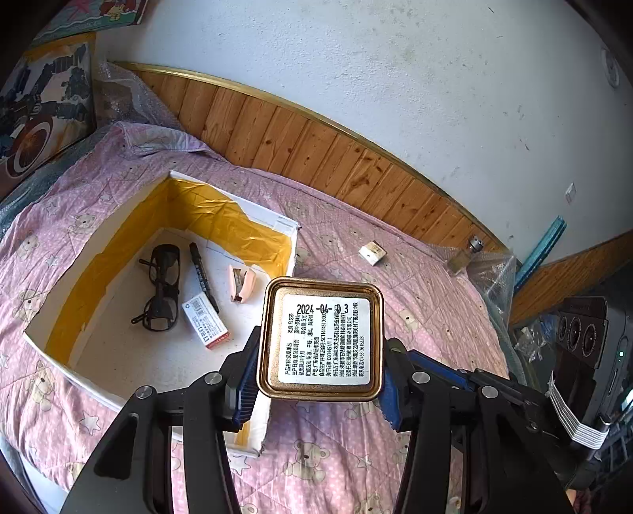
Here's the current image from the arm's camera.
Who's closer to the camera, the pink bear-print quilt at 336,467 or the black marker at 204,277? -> pink bear-print quilt
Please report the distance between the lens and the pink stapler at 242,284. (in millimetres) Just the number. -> 362
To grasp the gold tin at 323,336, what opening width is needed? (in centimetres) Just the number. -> 4.7
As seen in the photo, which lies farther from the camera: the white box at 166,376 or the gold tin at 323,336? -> white box
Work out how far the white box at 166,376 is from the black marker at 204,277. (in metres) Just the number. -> 0.159
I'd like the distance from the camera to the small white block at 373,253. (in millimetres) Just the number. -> 608
